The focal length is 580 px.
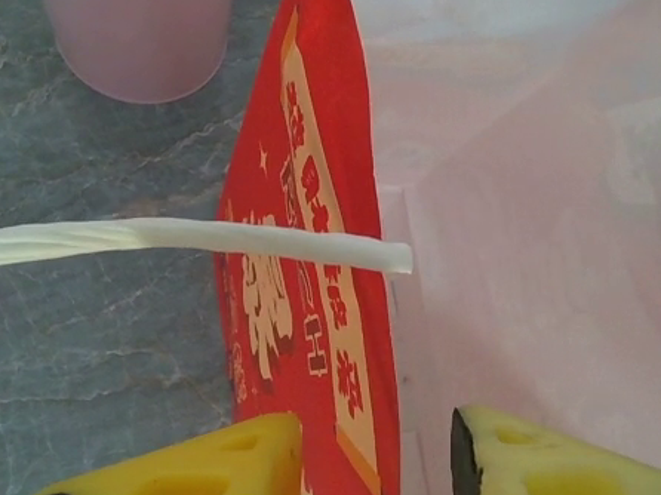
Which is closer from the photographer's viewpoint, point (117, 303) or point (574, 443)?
point (574, 443)

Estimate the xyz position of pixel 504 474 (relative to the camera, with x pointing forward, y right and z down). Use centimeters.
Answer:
(6.8, 2.1, 2.7)

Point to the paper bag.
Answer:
(319, 234)

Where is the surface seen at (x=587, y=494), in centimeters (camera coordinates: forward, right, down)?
(6.9, 3.1, 3.0)

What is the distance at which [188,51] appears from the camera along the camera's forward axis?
33.5cm

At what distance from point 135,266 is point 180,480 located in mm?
291

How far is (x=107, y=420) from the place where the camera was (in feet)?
1.077

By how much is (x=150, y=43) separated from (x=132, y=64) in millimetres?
24

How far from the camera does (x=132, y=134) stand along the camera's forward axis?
0.366 metres

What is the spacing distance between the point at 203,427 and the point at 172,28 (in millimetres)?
219

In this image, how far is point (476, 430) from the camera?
0.080 meters

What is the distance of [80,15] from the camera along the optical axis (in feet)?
0.958

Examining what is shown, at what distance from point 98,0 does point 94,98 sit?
100 millimetres

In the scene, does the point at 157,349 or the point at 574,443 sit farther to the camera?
the point at 157,349

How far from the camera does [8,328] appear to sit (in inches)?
12.87

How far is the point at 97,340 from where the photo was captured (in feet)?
1.101

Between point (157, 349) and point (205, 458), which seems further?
point (157, 349)

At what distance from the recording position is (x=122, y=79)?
1.135 feet
